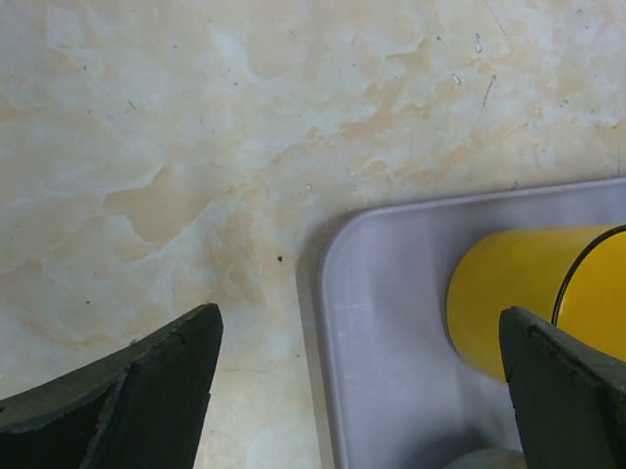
the spot at pixel (373, 79) z-depth - 253 millimeters
the spot at pixel (386, 438) depth value - 252 millimeters
depth of the spot at pixel (327, 228) - 245 millimeters
